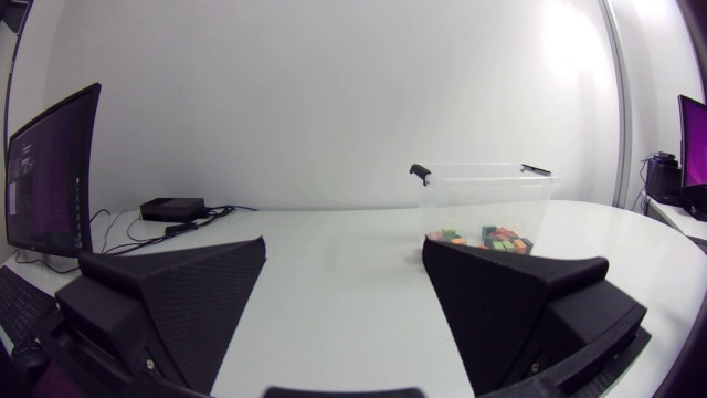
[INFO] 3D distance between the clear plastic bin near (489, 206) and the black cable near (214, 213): 0.78 m
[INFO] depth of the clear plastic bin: 0.37 m
